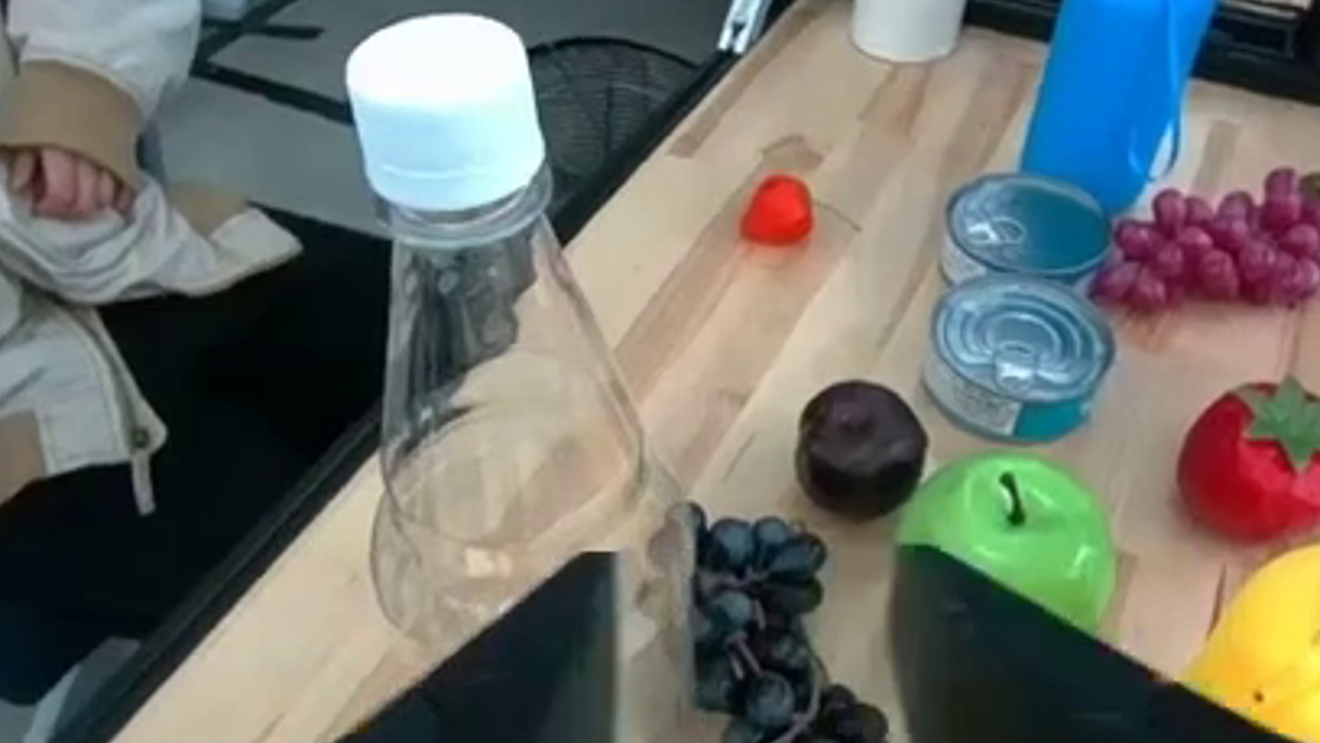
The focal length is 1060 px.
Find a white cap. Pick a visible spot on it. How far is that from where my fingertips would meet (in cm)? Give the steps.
Where the fingertips would meet: at (778, 607), depth ≈ 10.9 cm
White cap: at (439, 73), depth ≈ 17.0 cm
Ahead = object depth − fingertip depth = 17.0 − 10.9 = 6.1 cm
Right of the fingertips ≈ -4.9 cm
Down from the fingertips ≈ -7.6 cm
Straight-line distance = √(ahead² + right² + down²) = √(6.1² + (-4.9)² + (-7.6)²) = 10.9 cm
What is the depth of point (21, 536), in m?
0.703
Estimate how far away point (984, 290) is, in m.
0.519
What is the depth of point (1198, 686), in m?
0.301
